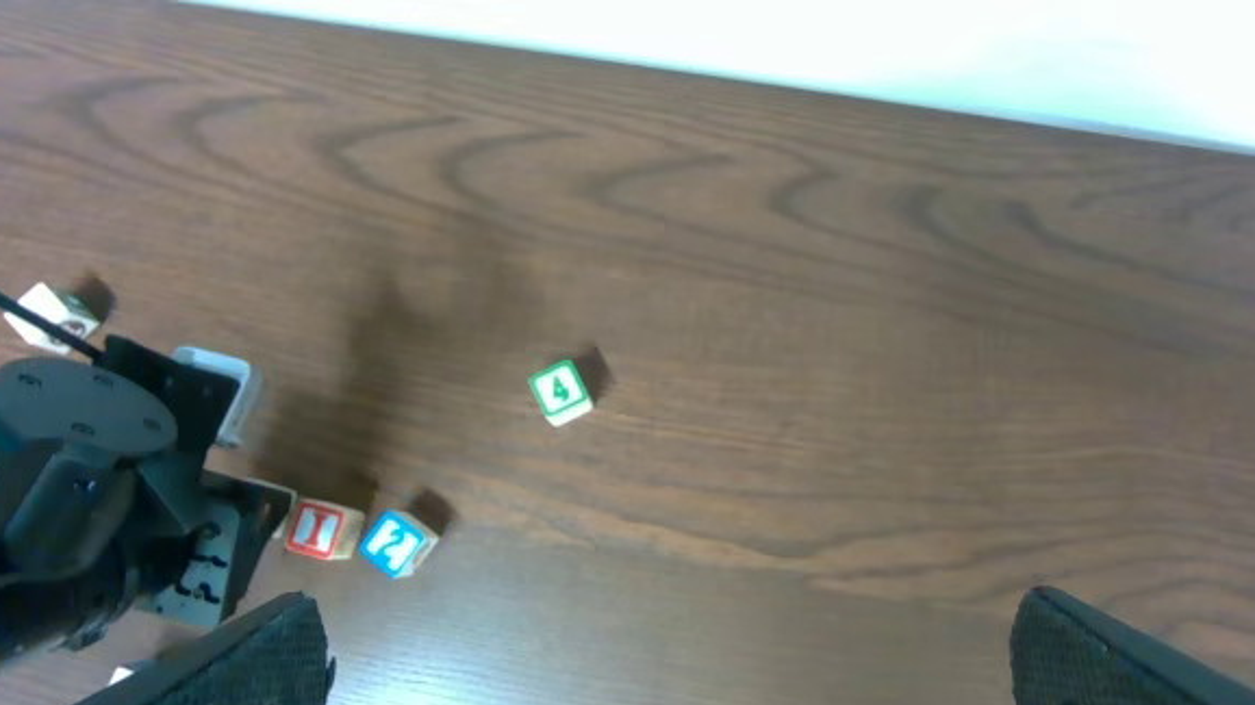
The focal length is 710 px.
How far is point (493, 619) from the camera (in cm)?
44.2
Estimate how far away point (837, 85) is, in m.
0.531
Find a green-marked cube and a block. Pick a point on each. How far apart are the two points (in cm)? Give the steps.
Green-marked cube: pixel (561, 389), depth ≈ 44.2 cm
Block: pixel (324, 523), depth ≈ 42.6 cm
Difference across the image ≈ 16.4 cm
Depth difference = 44.2 - 42.6 = 1.6 cm
Total distance = √(difference across the image² + depth difference²) = √(16.4² + 1.6²) = 16.5 cm
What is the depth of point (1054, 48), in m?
0.477
